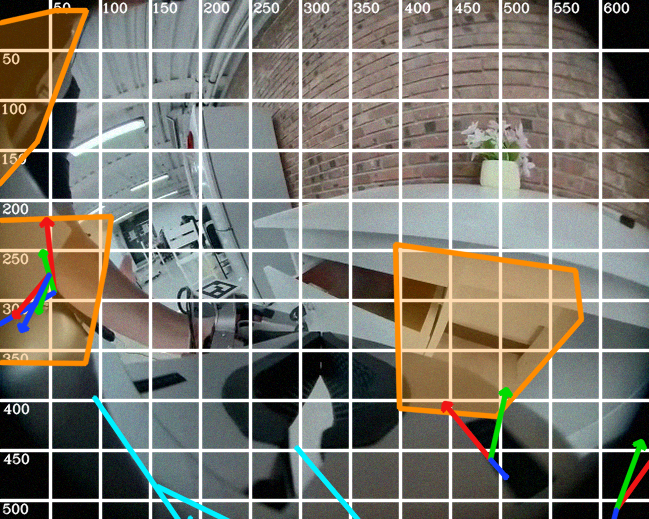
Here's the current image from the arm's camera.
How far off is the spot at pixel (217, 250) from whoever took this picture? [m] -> 1.773 m
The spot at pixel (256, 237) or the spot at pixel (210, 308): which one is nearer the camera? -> the spot at pixel (210, 308)
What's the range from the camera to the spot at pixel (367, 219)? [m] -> 0.126 m
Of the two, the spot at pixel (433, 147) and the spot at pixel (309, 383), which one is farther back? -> the spot at pixel (433, 147)
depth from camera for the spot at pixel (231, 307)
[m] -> 0.184 m
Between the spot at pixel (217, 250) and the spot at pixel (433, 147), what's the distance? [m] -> 2.273 m
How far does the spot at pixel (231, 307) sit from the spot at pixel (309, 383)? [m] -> 0.149 m
